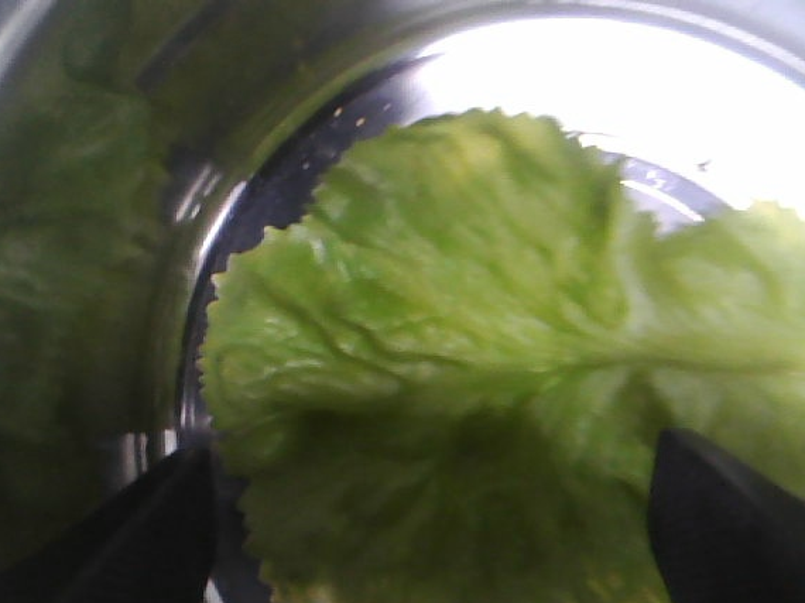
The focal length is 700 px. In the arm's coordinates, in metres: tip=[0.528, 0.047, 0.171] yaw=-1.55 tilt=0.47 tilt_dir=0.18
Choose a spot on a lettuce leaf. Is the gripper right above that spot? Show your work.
Lettuce leaf: pixel (459, 410)
Where the gripper would land: (431, 479)
Offset right in the picture ~ 0.005 m
Offset up in the picture ~ 0.013 m
Picture right, in the arm's axes = (cos(yaw), sin(yaw)) = (cos(-1.55), sin(-1.55)) = (0.021, -1.000)
Picture up, in the arm's axes = (-sin(yaw), cos(yaw)) = (1.000, 0.021)
Move = offset right * picture right + offset up * picture up = 0.005 * (0.021, -1.000) + 0.013 * (1.000, 0.021) = (0.013, -0.005) m
New position = tip + move = (0.528, 0.047) + (0.013, -0.005) = (0.541, 0.042) m
Length of the move = sqrt(0.013**2 + (-0.005)**2) = 0.014 m
Lined up (within 0.02 m)? 0.014 < 0.02, so yes
